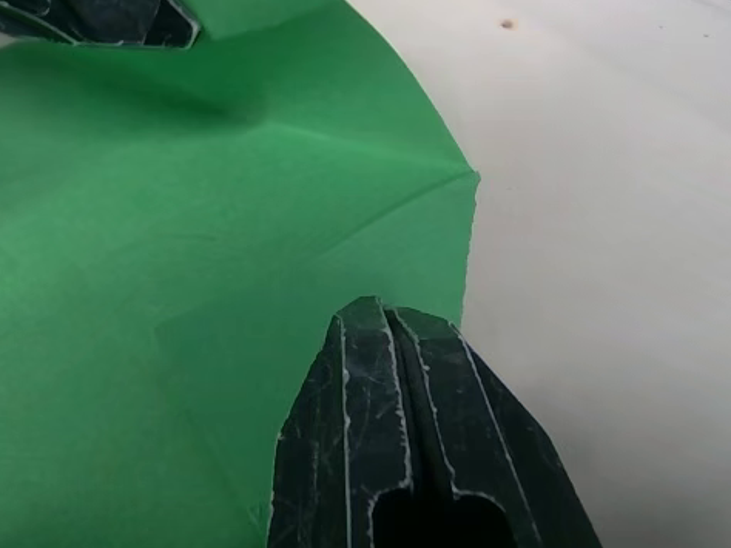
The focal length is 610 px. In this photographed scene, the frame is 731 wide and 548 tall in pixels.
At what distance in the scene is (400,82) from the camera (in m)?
0.13

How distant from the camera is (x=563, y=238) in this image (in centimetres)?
11.6

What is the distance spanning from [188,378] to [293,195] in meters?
0.04

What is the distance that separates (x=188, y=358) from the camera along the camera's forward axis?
0.333 ft

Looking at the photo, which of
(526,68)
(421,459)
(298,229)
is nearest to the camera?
(421,459)

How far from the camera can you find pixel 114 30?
0.10 m

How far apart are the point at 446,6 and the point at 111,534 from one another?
0.13m

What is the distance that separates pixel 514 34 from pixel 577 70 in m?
0.02

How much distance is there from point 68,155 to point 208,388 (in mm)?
60

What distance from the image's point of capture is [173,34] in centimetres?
10.5

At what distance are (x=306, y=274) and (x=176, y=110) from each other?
0.164ft

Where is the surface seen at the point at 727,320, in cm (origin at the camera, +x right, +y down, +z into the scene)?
(6.5, 0.8, 11.1)

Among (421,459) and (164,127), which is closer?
(421,459)

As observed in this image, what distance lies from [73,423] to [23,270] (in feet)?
0.10

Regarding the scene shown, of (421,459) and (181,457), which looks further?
(181,457)

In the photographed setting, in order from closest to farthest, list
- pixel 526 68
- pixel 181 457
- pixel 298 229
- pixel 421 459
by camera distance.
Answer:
pixel 421 459, pixel 181 457, pixel 298 229, pixel 526 68

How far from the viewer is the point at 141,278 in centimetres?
10.9

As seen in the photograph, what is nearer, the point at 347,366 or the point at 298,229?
the point at 347,366

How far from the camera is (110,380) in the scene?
9.9cm

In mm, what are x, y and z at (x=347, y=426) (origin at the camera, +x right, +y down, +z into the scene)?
(-2, 16, 63)

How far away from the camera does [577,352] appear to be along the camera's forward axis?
10.5 centimetres

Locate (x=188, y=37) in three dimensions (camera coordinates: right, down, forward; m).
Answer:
(-0.032, -0.043, 0.107)

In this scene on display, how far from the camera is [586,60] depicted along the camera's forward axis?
14.4 centimetres
